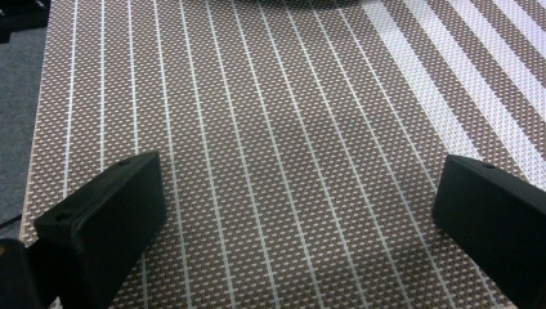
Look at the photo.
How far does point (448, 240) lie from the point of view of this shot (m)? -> About 0.092 m.
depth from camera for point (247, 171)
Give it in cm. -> Looks like 10.1 cm.
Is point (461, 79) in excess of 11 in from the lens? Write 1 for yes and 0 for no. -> 0
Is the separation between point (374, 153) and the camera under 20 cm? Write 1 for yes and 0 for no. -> 1
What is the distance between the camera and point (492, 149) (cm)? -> Point (492, 149) sits about 10.7 cm away.
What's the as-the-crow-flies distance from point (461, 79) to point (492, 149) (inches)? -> Just about 1.4 in.
